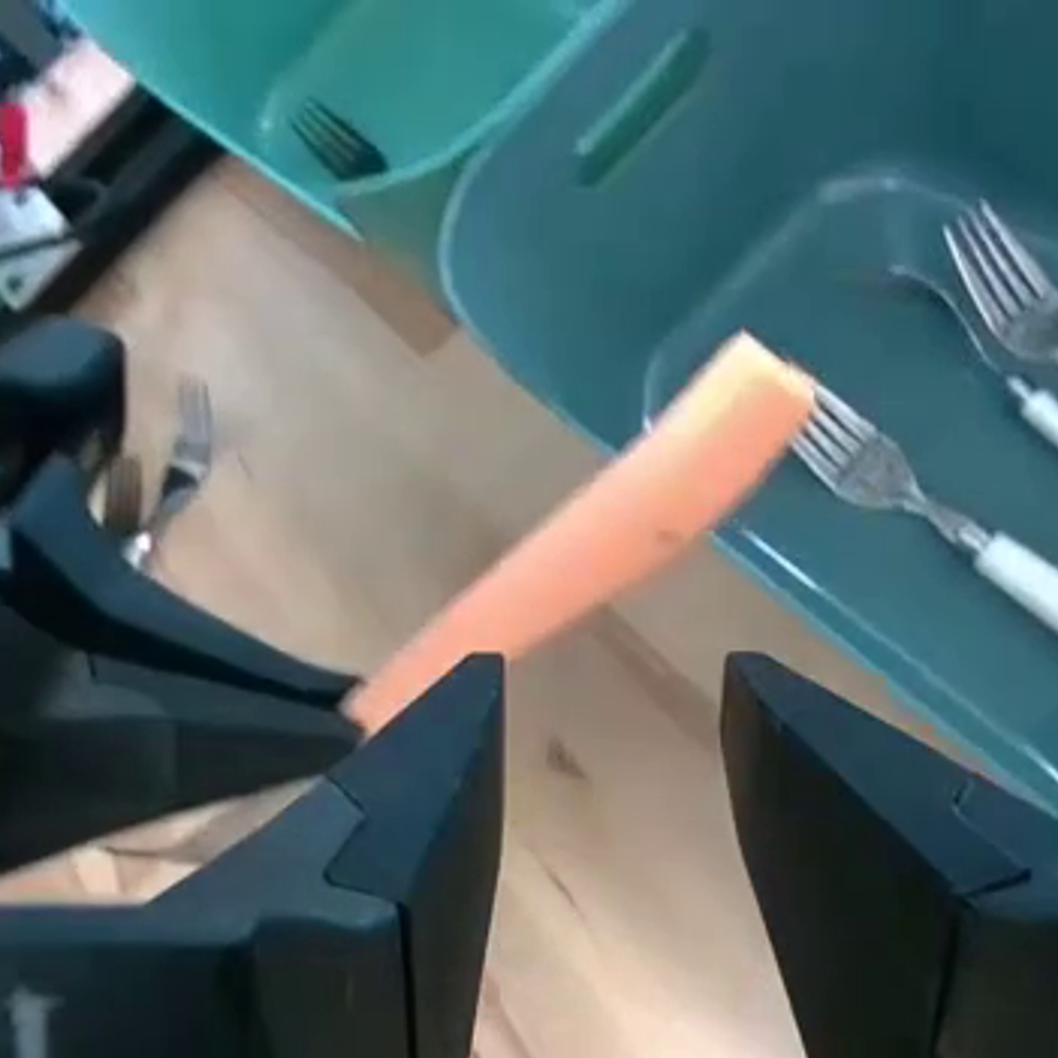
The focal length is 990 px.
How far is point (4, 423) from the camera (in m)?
0.214
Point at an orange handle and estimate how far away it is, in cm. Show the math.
Position in the image: (679, 480)
Edges: (551, 515), (620, 590)
Size in the image = sqrt((620 - 551)**2 + (590 - 515)**2) = 102 px
True size ~ 1.7 cm
Depth = focal length * true size / size in the image = 990 * 1.7 / 102 = 16.5 cm
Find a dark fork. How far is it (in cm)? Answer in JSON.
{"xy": [345, 149], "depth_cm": 47.4}
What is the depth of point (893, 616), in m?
0.303
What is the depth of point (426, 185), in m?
0.288
